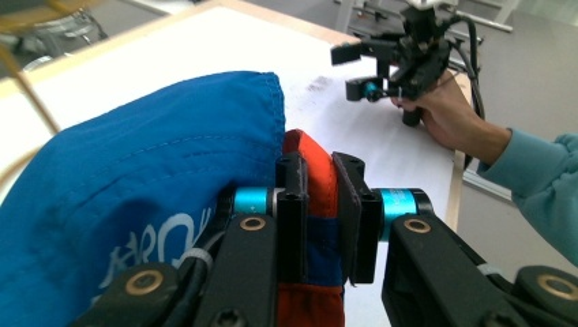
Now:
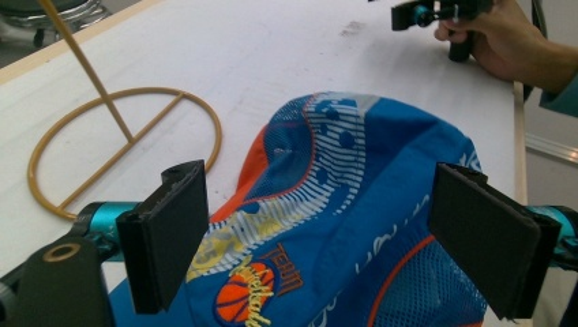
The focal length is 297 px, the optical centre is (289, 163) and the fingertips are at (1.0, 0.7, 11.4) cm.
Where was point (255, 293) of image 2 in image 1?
out of view
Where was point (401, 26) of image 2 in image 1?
[354, 97]
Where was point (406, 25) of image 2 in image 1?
[359, 97]
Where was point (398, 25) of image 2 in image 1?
[351, 96]
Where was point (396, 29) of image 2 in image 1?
[349, 99]
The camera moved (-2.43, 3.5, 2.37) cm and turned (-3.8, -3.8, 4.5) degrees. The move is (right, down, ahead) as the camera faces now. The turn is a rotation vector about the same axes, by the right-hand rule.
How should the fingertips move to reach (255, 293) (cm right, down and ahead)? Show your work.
In image 1: out of view, so can't triangulate
Depth ≈ 16.5 cm
Right of the camera = (x − centre x) × depth / focal length = (255 − 289) × 16.5 / 297 = -1.9 cm
Down from the camera = (y − centre y) × depth / focal length = (293 − 163) × 16.5 / 297 = 7.2 cm
Offset = (right, down, depth) − fingertips = (-1.9, 7.2, 16.5) − (1.0, 0.7, 11.4) = (-2.9, 6.5, 5.1) cm
Is that point where the fingertips would close? no
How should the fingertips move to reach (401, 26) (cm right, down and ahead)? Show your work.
In image 1: (354, 97)
Lens distortion: small
Corrected for the turn = (354, 97) rotated by (3.8, 3.8, -4.5) degrees = (370, 69)
Disparity in y = 69 − 26 = 43 px
Pixels from centre = 69 − 163 = -94 px
Depth = (focal length × move down − pixels from centre × move ahead) / disparity = (297 × 3.5 − (-94) × 2.37) / 43 = (1039.5 − (-222.78)) / 43 = 1262.28 / 43 = 29.4 cm
Right of the camera ≈ 11.2 cm
Down from the camera ≈ -13.7 cm
Offset = (right, down, depth) − fingertips = (11.2, -13.7, 29.4) − (1.0, 0.7, 11.4) = (10.2, -14.4, 18.0) cm
Is that point where the fingertips would close? no
